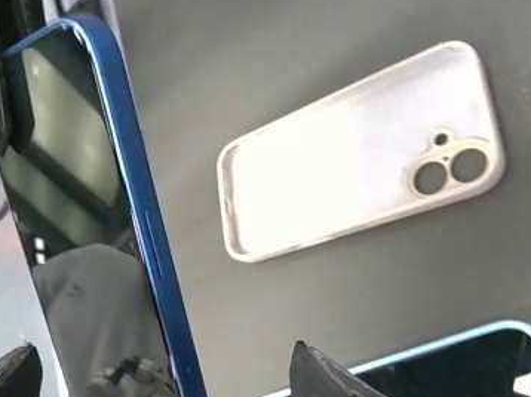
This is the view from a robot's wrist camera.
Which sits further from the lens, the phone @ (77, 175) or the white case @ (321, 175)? The white case.
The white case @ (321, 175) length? Approximately 153 millimetres.
